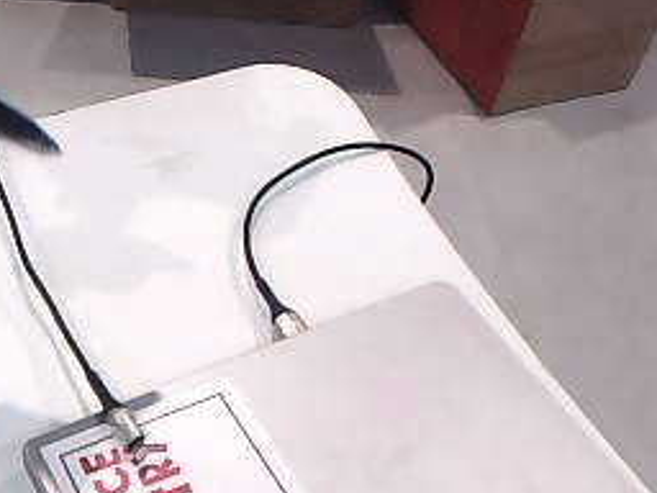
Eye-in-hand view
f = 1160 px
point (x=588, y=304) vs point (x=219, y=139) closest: point (x=219, y=139)
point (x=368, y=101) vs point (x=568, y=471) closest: point (x=568, y=471)
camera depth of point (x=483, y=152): 1.79 meters
